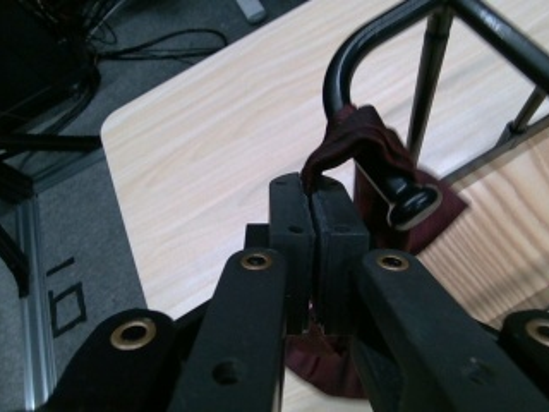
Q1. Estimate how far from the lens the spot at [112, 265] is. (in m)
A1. Approximately 1.069 meters.

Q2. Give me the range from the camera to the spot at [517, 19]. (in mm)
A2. Depth: 318 millimeters.

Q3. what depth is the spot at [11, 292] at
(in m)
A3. About 1.130 meters from the camera.

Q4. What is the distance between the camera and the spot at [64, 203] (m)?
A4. That's 1.217 meters.

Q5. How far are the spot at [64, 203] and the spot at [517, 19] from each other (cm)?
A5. approx 127.9 centimeters

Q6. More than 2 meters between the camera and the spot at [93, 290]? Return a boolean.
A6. false

